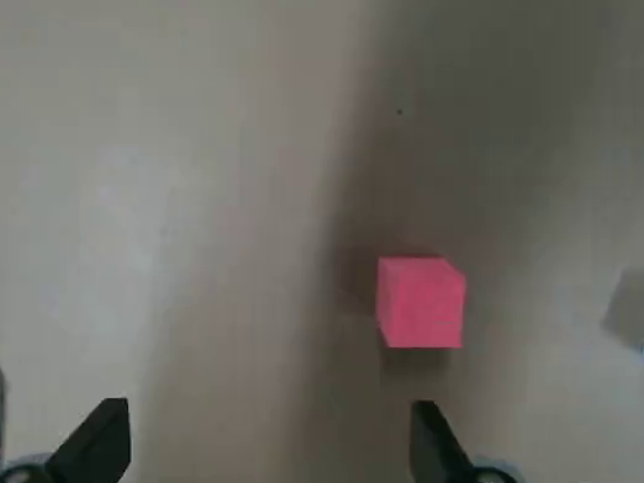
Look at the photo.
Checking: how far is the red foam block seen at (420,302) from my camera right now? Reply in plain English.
The red foam block seen at (420,302) lies at roughly 381mm from the camera.
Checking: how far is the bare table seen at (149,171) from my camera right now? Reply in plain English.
The bare table seen at (149,171) lies at roughly 403mm from the camera.
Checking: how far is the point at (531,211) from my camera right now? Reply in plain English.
The point at (531,211) lies at roughly 429mm from the camera.
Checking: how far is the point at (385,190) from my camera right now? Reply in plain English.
The point at (385,190) lies at roughly 417mm from the camera.
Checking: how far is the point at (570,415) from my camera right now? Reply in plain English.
The point at (570,415) lies at roughly 479mm from the camera.
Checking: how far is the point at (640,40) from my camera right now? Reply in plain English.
The point at (640,40) lies at roughly 399mm from the camera.
